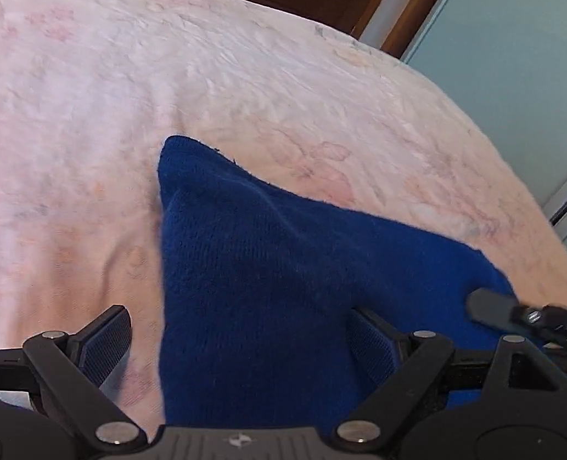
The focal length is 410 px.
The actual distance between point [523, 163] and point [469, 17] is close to 49.6 cm.
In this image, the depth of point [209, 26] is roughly 38.1 cm.
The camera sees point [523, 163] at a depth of 84.6 cm.
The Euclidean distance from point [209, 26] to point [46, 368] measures 39.2 cm.
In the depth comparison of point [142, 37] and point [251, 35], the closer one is point [142, 37].
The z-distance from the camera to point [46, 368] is 7.4 cm.
